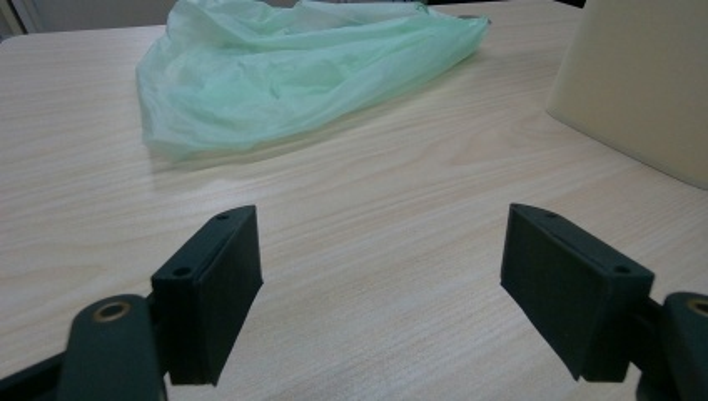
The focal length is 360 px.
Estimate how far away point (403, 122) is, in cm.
28.0
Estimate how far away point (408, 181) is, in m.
0.226
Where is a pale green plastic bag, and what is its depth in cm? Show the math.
Location: (256, 71)
Edges: (137, 79), (429, 79)
Size in the image = 429 - 137 = 292 px
Physical size ≈ 24.3 cm
Depth = focal length · physical size / size in the image = 360 · 24.3 / 292 = 30.0 cm
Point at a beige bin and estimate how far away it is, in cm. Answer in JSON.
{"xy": [630, 87], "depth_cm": 24.7}
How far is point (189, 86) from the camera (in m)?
0.277
